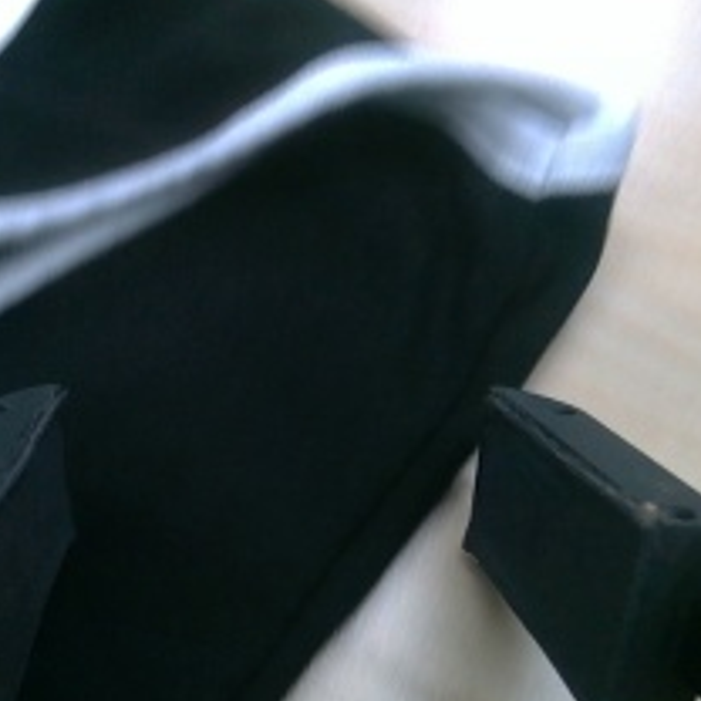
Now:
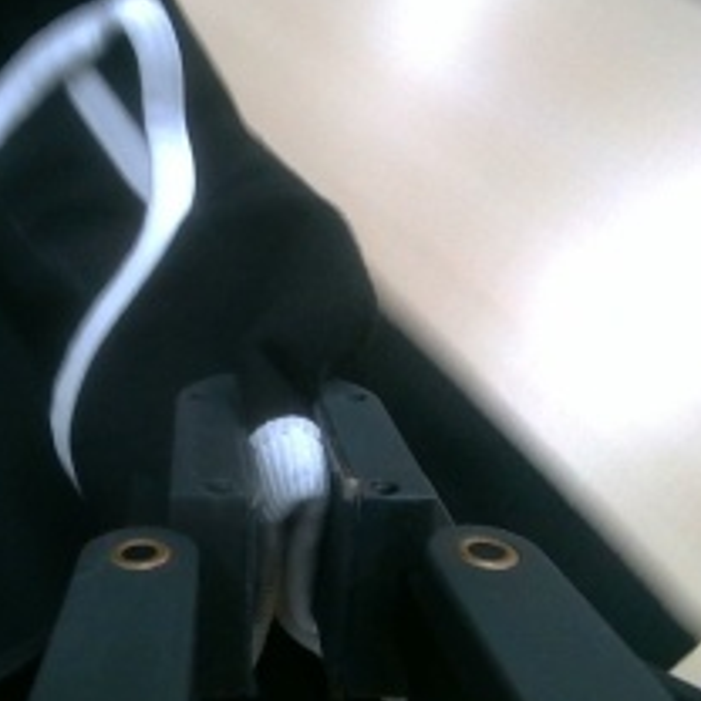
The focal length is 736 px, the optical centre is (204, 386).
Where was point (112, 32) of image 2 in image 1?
out of view
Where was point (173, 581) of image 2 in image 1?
on the gripper
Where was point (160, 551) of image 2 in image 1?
on the gripper
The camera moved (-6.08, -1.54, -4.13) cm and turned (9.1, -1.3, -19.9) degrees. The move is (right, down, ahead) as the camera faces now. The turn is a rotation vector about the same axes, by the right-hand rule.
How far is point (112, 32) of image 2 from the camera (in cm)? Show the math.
Match in image 1: out of view, so can't triangulate
Depth: about 18.9 cm
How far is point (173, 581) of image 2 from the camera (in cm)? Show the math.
Match in image 1: it moves with the camera, so can't triangulate
Depth: about 6.5 cm
